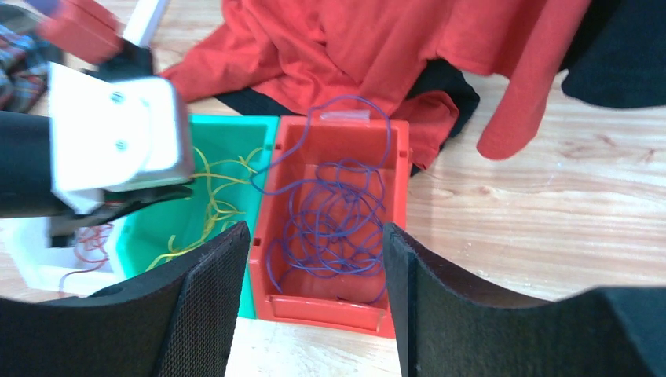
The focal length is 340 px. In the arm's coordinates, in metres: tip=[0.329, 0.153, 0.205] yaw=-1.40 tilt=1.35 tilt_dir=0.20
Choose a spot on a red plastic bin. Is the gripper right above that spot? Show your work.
Red plastic bin: at (338, 139)
Going straight down, the gripper lands at: (352, 299)
Error right in the picture ≈ -0.004 m
Error up in the picture ≈ 0.139 m
Picture right, in the arm's axes = (cos(yaw), sin(yaw)) = (cos(-1.40), sin(-1.40)) = (0.170, -0.985)
Picture up, in the arm's axes = (-sin(yaw), cos(yaw)) = (0.985, 0.170)
Move = error right * picture right + error up * picture up = -0.004 * (0.170, -0.985) + 0.139 * (0.985, 0.170) = (0.136, 0.028) m
Target = tip + move = (0.329, 0.153) + (0.136, 0.028) = (0.465, 0.181) m
Length of the move = sqrt(0.136^2 + 0.028^2) = 0.139 m
Lined up (within 0.02 m)? 0.139 >= 0.02, so no
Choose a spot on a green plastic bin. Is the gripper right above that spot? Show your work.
Green plastic bin: at (228, 137)
Going straight down, the gripper lands at: (352, 299)
Error right in the picture ≈ -0.119 m
Error up in the picture ≈ 0.155 m
Picture right, in the arm's axes = (cos(yaw), sin(yaw)) = (cos(-1.40), sin(-1.40)) = (0.170, -0.985)
Picture up, in the arm's axes = (-sin(yaw), cos(yaw)) = (0.985, 0.170)
Move = error right * picture right + error up * picture up = -0.119 * (0.170, -0.985) + 0.155 * (0.985, 0.170) = (0.132, 0.144) m
Target = tip + move = (0.329, 0.153) + (0.132, 0.144) = (0.461, 0.297) m
Length of the move = sqrt(0.132^2 + 0.144^2) = 0.195 m
Lined up (within 0.02 m)? 0.195 >= 0.02, so no
